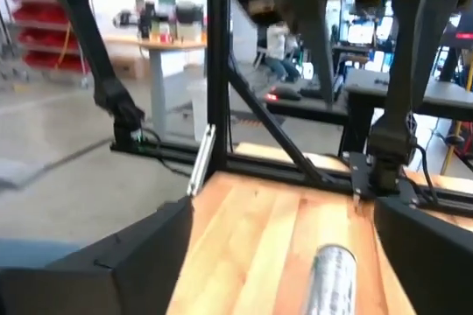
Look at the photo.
[INFO] the silver beverage can at (333, 283) left-right offset from the fingertips (centimeters; positive means left): -7.0
[INFO] up-down alignment to the silver beverage can at (333, 283), tool frame (centimeters; use signs: + is up): -18.2
[INFO] the silver beverage can at (333, 283) approach depth from the fingertips (centimeters): 14.5
